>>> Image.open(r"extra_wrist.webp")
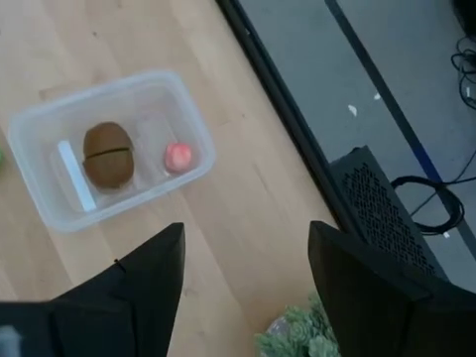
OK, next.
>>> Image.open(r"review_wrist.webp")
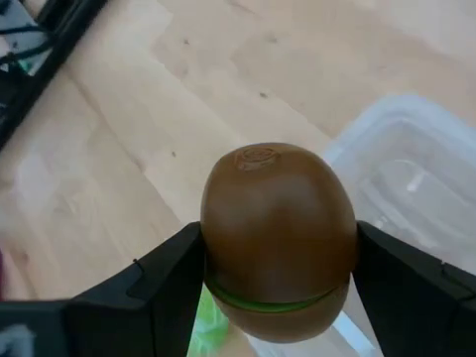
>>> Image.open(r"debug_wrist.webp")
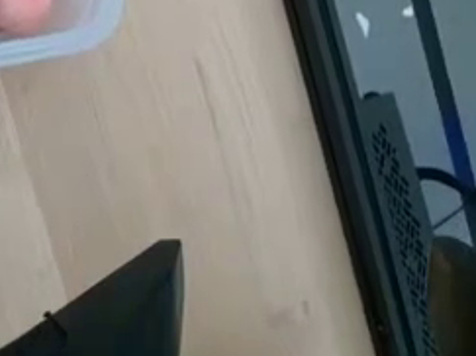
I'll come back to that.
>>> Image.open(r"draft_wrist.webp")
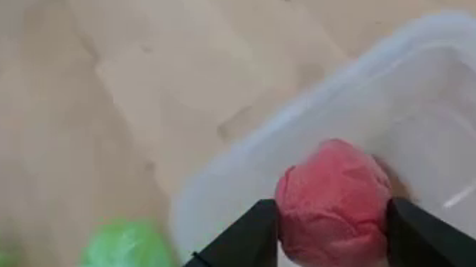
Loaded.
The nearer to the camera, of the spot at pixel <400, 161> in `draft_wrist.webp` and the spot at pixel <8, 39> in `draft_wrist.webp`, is the spot at pixel <400, 161> in `draft_wrist.webp`.
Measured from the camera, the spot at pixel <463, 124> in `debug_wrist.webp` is 1683mm away.
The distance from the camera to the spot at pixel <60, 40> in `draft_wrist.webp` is 355mm.
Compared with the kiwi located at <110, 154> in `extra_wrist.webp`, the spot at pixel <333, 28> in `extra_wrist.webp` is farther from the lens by 1325mm.
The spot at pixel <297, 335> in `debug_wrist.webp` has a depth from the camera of 335mm.
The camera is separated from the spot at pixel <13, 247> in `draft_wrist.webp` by 305mm.
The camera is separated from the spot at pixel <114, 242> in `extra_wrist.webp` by 323mm.
